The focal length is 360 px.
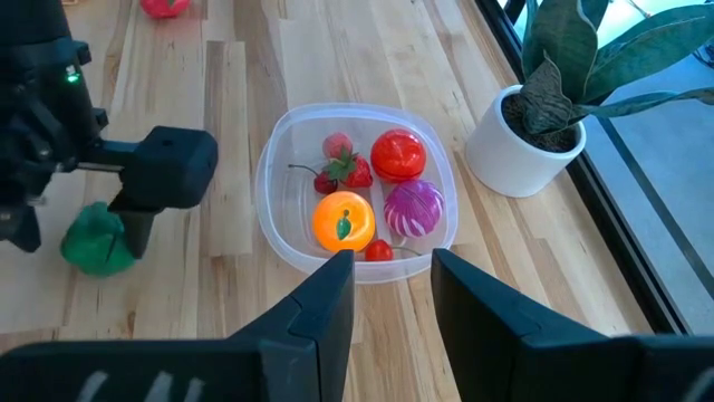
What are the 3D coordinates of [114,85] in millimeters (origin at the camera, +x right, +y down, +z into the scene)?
(-260, -124, 376)

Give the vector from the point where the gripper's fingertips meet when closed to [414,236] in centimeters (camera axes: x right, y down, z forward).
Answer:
(3.5, 1.0, 21.1)

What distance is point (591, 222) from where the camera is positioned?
1.313 ft

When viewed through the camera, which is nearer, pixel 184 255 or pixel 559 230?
pixel 184 255

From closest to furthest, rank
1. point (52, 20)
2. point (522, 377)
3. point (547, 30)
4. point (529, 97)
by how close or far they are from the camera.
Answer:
1. point (522, 377)
2. point (52, 20)
3. point (547, 30)
4. point (529, 97)

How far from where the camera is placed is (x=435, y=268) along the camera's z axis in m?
0.100

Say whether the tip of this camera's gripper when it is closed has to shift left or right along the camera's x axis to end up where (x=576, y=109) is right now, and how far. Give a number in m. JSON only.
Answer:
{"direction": "right", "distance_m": 0.166}

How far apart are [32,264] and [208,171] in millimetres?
176

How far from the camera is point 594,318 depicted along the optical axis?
1.129 ft

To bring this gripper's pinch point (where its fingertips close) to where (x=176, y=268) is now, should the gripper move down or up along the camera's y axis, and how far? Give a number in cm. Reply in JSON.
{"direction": "down", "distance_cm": 3.5}

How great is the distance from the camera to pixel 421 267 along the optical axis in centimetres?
30.3

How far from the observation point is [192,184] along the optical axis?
21.7cm

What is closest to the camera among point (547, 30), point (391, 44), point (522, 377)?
point (522, 377)

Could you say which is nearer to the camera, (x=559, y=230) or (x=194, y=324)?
(x=194, y=324)

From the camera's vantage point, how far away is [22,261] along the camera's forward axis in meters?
0.279

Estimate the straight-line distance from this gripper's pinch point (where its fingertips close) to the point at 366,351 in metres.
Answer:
0.208

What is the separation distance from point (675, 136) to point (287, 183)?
270.0 cm

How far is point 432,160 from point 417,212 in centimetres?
7.0

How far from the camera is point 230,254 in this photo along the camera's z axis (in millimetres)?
310

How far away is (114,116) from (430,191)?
318 mm

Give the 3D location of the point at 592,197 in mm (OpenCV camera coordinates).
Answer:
(258, -7, 403)

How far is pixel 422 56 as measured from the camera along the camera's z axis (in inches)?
19.45

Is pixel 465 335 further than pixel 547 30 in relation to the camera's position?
No

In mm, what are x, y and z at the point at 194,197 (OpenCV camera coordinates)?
(-103, -4, 222)

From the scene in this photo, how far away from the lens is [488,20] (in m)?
0.567

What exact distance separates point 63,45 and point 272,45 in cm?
28.9

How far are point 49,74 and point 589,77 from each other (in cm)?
35.6
